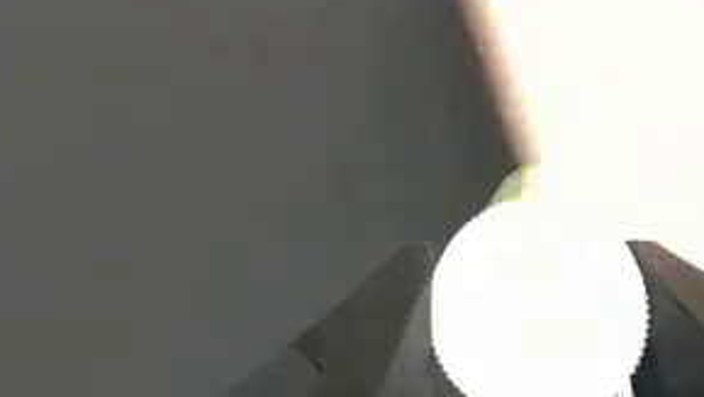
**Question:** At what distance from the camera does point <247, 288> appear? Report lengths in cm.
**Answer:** 35.8 cm

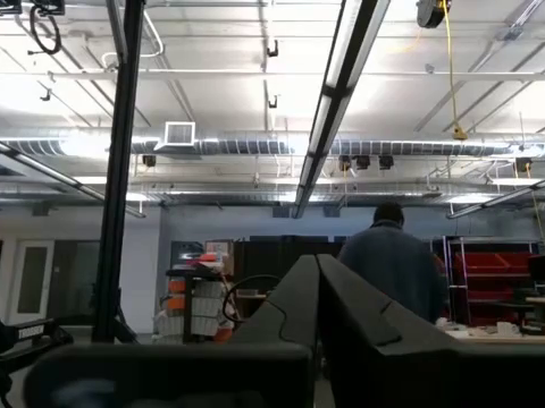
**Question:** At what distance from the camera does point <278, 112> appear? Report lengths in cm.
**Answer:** 384.7 cm

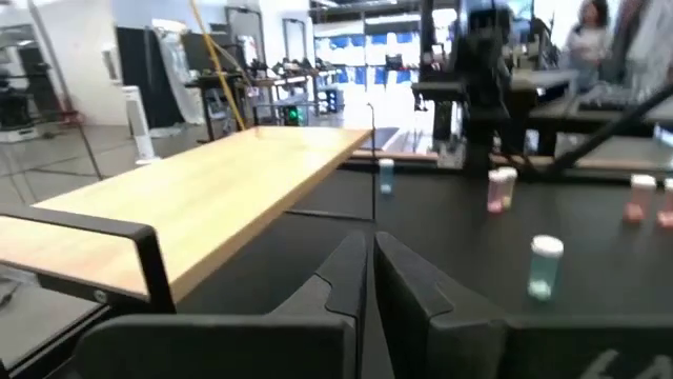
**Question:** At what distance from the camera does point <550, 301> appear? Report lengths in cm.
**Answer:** 34.6 cm

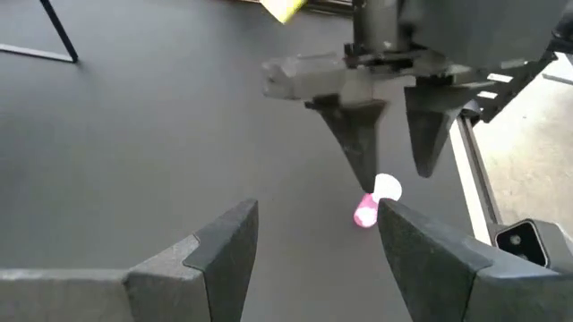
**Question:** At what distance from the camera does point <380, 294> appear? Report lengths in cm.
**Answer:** 25.3 cm

